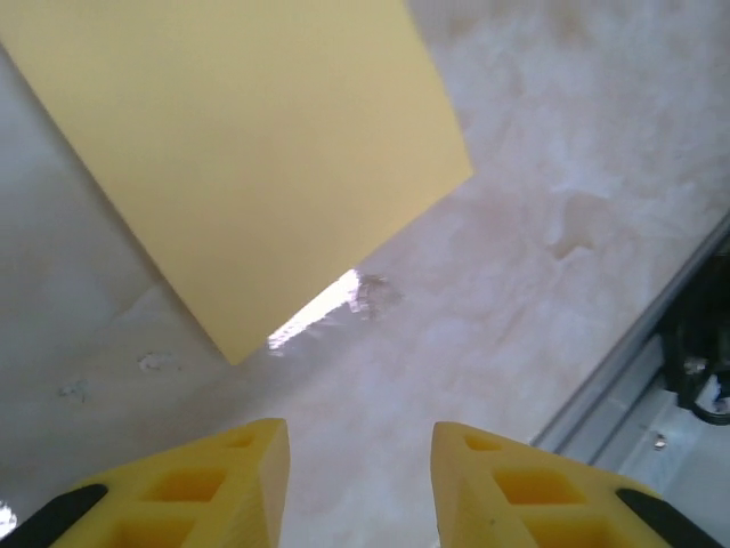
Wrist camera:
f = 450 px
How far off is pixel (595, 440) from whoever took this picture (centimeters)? 22.9
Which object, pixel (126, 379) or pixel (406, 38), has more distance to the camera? pixel (406, 38)
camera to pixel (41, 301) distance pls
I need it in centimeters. 8.8
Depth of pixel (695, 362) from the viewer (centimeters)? 26.3
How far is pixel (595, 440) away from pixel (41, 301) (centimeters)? 24.6
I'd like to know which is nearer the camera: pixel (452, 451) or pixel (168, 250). pixel (452, 451)
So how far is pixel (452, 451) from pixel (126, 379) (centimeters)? 7.1
